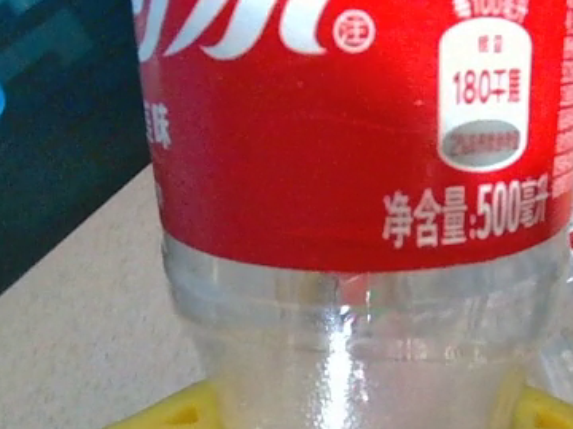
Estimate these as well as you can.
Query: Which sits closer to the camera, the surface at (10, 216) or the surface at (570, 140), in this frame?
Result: surface at (570, 140)
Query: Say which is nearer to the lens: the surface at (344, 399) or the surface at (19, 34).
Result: surface at (344, 399)
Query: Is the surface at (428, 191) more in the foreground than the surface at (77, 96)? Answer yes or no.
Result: yes
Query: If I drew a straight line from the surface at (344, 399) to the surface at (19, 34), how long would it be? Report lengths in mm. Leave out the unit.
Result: 615
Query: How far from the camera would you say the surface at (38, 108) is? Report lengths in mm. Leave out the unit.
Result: 625
